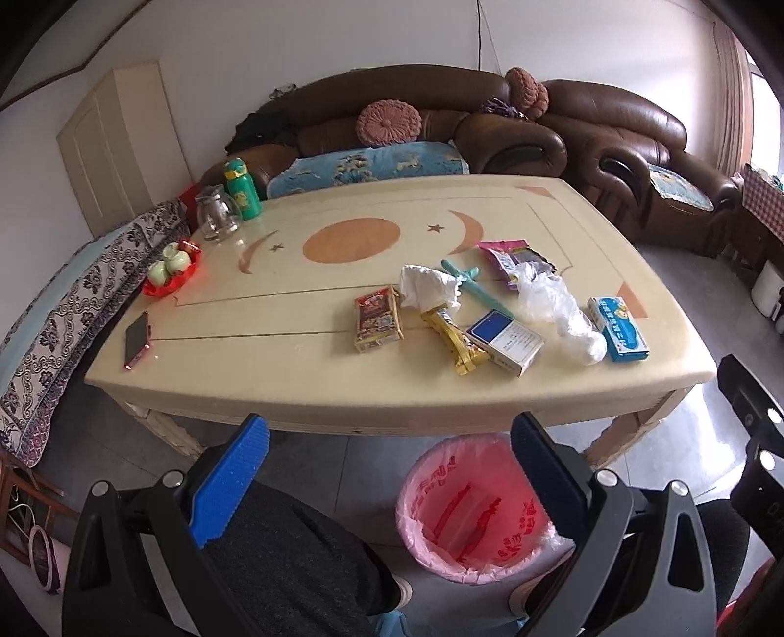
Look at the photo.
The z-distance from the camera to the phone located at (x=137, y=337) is 46.8 centimetres.
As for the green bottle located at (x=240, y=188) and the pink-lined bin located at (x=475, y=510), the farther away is the green bottle.
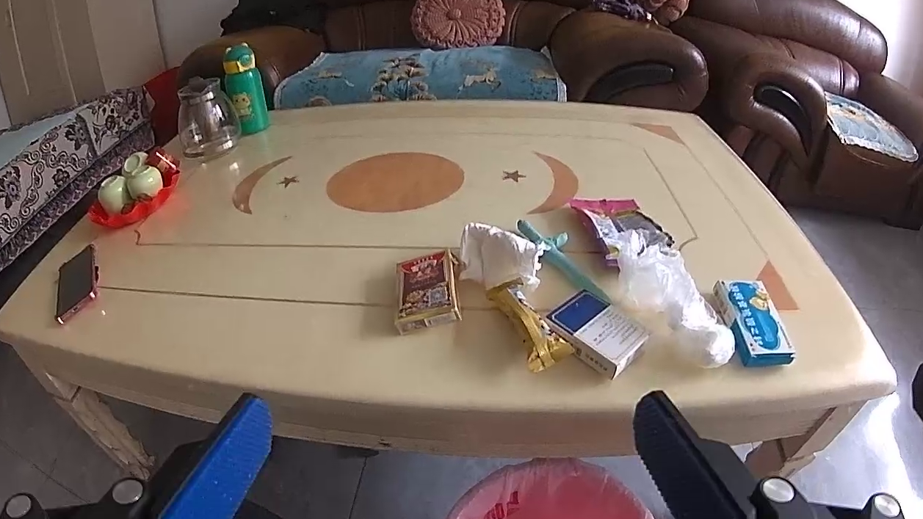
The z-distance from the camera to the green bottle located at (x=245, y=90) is 83.1 centimetres.
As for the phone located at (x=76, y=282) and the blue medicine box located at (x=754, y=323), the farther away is the phone.
